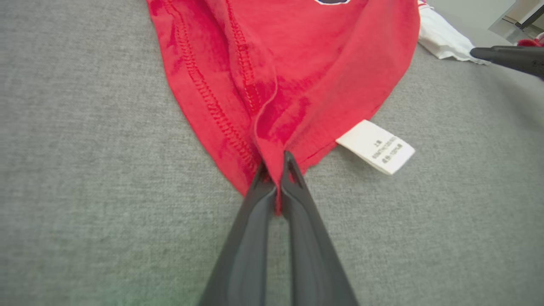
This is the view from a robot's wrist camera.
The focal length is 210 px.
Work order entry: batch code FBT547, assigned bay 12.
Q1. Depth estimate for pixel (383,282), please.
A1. The camera is 0.095 m from pixel (383,282).

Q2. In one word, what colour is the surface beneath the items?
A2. Grey

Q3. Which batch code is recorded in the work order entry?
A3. Batch code FBT547

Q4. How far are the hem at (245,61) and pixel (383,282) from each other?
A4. roughly 0.132 m

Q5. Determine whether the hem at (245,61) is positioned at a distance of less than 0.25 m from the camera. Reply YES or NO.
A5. YES.

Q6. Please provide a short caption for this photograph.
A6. A dark two-fingered gripper pinches the edge of a garment that has a white label.

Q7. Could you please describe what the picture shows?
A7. The picture shows a close view of gripper jaws holding a piece of stitched fabric with a white tag, while another dark tool tip is visible near a white item at the upper right.

